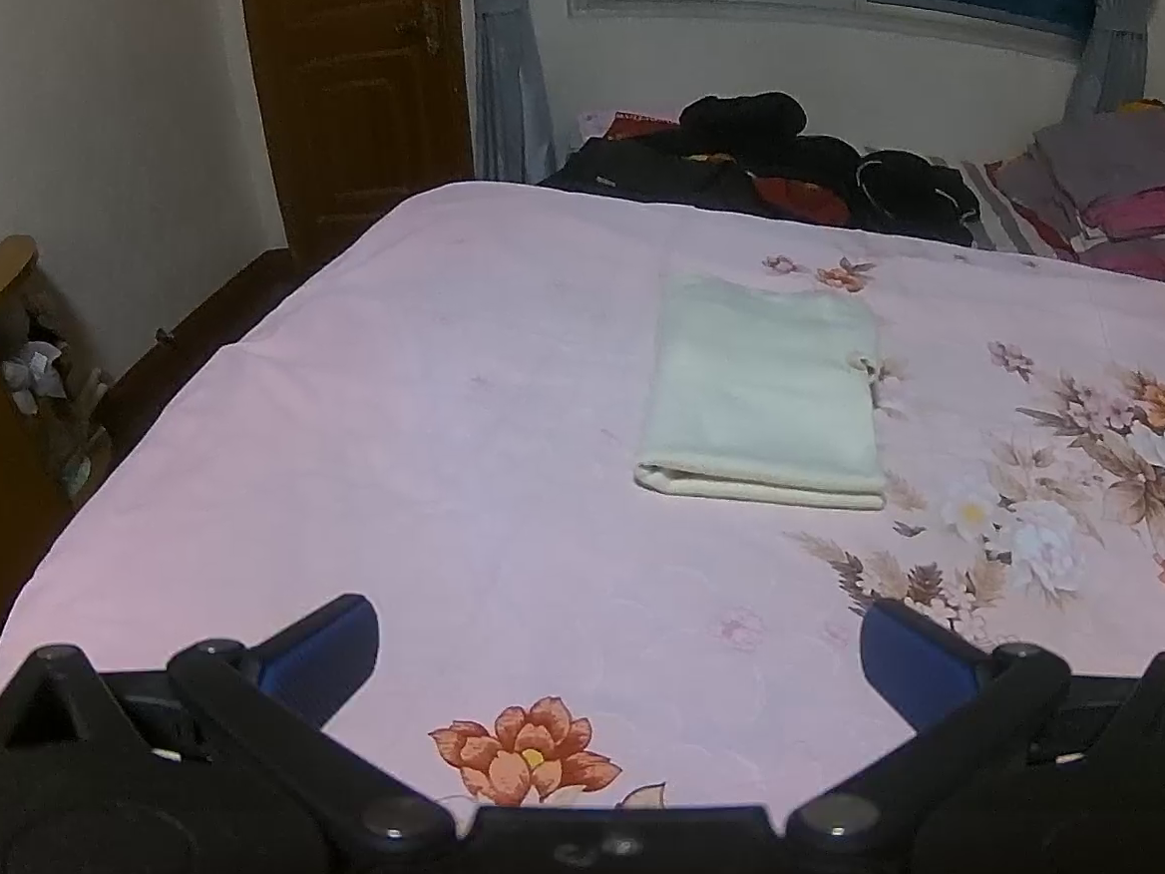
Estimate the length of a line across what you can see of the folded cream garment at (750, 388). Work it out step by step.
Actual size ~ 20.1 cm
Edge pixels: (651, 380), (874, 400)
Size in pixels = sqrt((874 - 651)**2 + (400 - 380)**2) = 224 px
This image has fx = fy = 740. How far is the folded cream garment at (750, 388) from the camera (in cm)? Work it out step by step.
Depth = focal length * actual size / size in pixels = 740 * 20.1 / 224 = 66.4 cm
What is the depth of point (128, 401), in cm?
204.3
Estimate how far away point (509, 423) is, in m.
0.618
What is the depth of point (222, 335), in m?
2.372
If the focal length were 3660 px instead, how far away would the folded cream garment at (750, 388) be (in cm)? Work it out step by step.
Depth = focal length * actual size / size in pixels = 3660 * 20.1 / 224 = 328.4 cm
